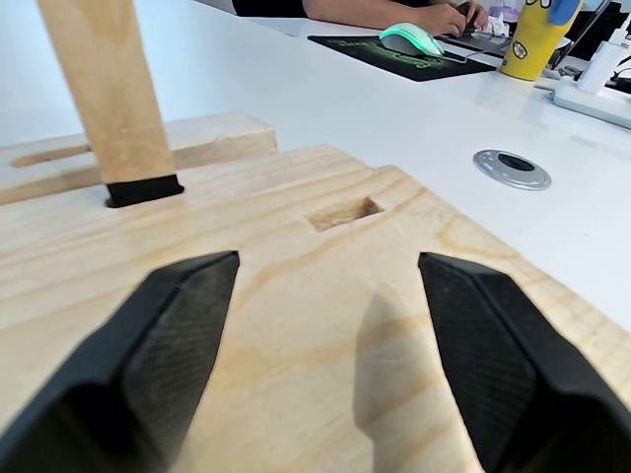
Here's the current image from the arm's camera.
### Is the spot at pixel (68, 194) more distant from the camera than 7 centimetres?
yes

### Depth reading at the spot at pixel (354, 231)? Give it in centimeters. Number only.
13

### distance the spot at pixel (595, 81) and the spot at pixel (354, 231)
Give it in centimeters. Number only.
48

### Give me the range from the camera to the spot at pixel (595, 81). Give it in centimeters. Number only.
38

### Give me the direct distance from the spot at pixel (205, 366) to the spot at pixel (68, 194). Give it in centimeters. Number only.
11

